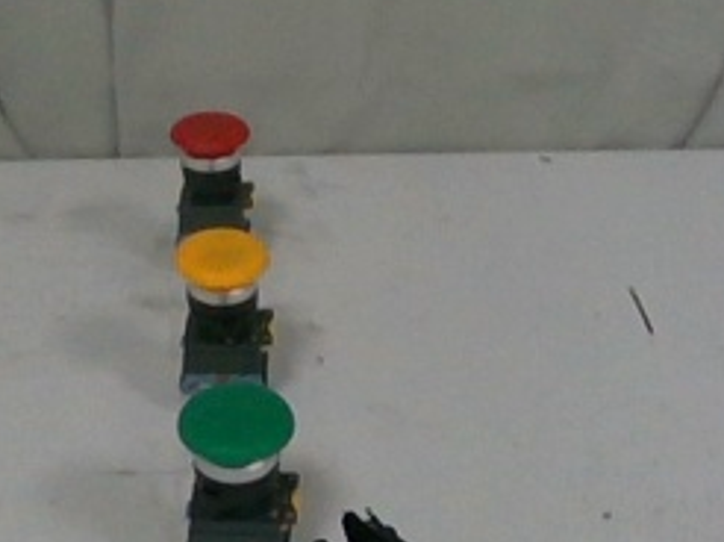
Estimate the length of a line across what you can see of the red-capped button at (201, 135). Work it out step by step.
Physical size ≈ 3.6 cm
Opposite edges: (172, 135), (248, 135)
Apparent size = 248 - 172 = 76 px
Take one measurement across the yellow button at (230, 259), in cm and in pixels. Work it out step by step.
Physical size ≈ 3.6 cm
Opposite edges: (175, 259), (266, 259)
Apparent size = 266 - 175 = 91 px
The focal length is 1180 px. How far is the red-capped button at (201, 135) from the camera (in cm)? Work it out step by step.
Distance = focal length * physical size / apparent size = 1180 * 3.6 / 76 = 55.9 cm
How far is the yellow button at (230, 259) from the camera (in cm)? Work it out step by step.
Distance = focal length * physical size / apparent size = 1180 * 3.6 / 91 = 46.7 cm
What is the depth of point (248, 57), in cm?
64.3
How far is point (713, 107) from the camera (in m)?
0.659
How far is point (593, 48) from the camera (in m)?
0.636
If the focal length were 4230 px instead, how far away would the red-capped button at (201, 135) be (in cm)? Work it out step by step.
Distance = focal length * physical size / apparent size = 4230 * 3.6 / 76 = 200.4 cm
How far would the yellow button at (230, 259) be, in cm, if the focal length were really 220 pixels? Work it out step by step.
Distance = focal length * physical size / apparent size = 220 * 3.6 / 91 = 8.7 cm
